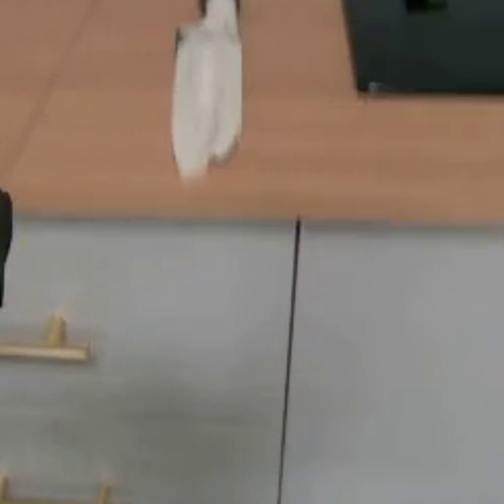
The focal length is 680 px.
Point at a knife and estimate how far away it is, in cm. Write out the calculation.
Pixel: (209, 75)
Edges: (174, 67), (242, 67)
Size in the image = 242 − 174 = 68 px
Real size ≈ 4.0 cm
Distance = focal length × real size / size in the image = 680 × 4.0 / 68 = 40.0 cm
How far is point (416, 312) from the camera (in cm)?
37.0
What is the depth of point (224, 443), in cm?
50.2
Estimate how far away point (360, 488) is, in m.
0.547
